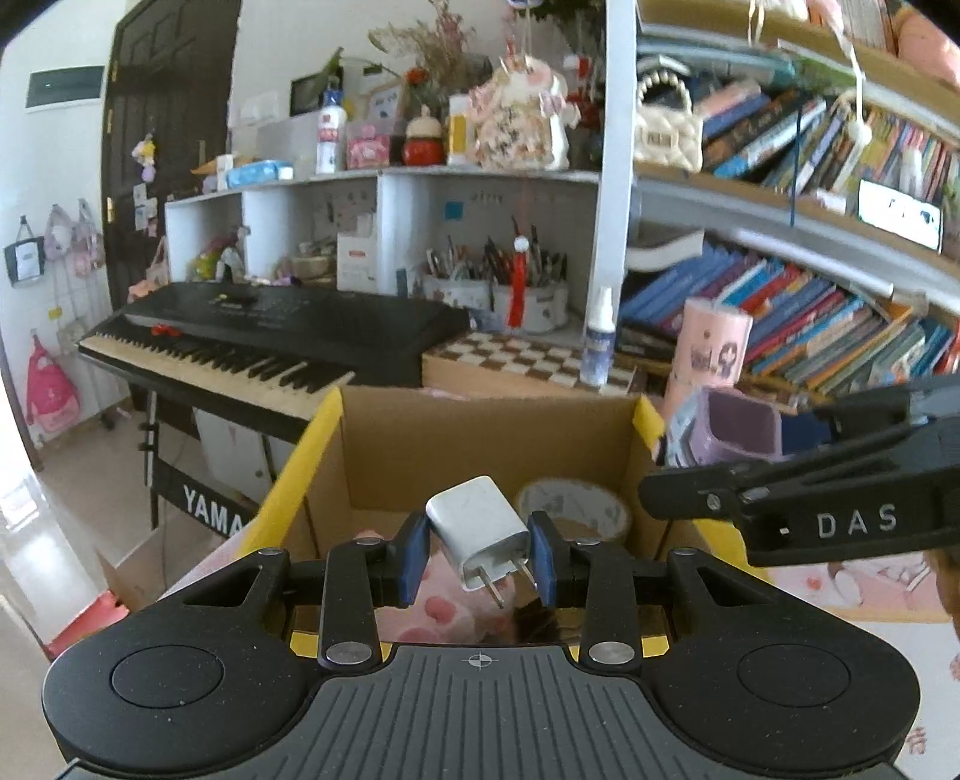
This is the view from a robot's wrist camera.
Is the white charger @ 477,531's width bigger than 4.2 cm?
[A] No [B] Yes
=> A
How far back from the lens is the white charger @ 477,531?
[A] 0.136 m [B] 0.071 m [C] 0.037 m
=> A
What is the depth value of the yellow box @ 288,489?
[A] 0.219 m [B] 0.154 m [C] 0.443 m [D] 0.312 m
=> A
